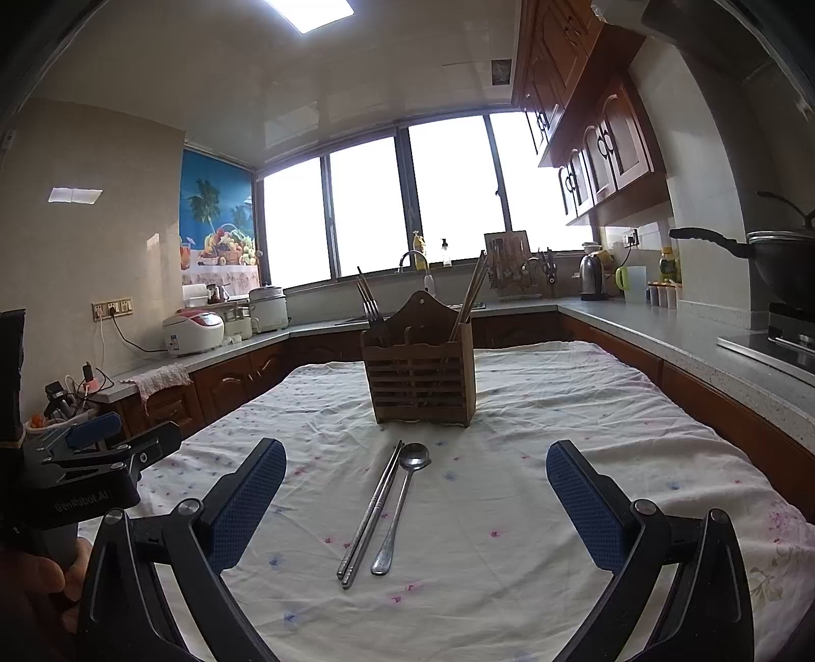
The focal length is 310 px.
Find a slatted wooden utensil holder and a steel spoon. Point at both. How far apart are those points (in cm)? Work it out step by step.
Slatted wooden utensil holder: at (423, 378), depth ≈ 42.5 cm
Steel spoon: at (414, 456), depth ≈ 33.3 cm
Offset in the image plane ≈ 8.0 cm
Depth offset = 42.5 - 33.3 = 9.2 cm
Straight-line distance = sqrt(offset in the image plane^2 + depth offset^2) = sqrt(8.0^2 + 9.2^2) = 12.2 cm
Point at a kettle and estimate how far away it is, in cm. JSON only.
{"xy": [592, 279], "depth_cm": 132.2}
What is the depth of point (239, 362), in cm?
129.2
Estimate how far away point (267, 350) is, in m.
1.499
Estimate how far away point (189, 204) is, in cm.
158.0
